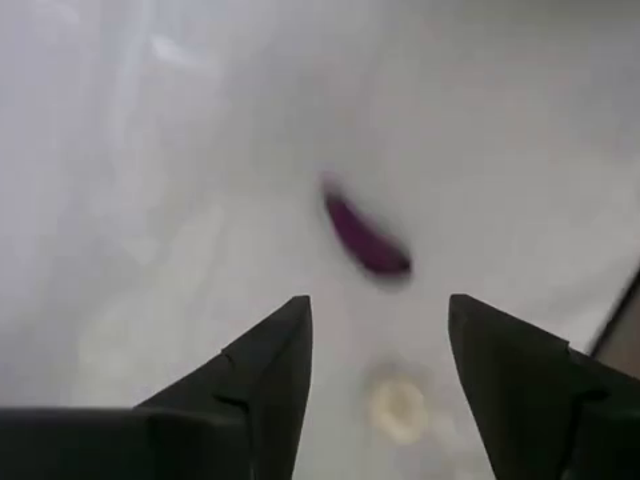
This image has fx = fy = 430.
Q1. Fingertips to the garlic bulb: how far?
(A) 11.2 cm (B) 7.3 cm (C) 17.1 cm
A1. (C) 17.1 cm

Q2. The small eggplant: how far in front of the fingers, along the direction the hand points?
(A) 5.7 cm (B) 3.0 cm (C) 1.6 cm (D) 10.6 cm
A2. (D) 10.6 cm

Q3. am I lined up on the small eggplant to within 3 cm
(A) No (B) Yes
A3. (B) Yes

